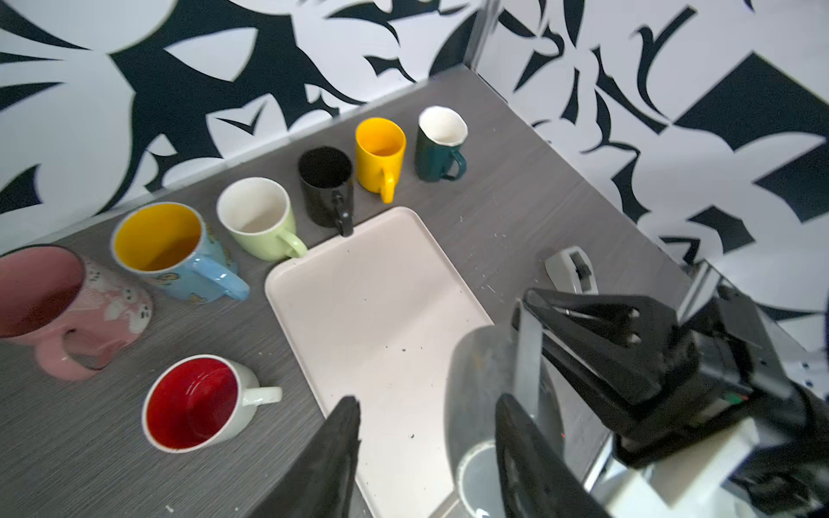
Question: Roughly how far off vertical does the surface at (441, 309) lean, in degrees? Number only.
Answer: 88

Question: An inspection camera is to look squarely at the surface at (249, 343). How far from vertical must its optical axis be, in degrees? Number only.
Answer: 0

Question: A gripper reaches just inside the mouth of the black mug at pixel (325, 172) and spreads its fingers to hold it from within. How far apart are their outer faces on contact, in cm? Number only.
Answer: 7.3

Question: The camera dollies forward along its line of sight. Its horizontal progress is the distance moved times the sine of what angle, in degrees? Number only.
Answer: 27

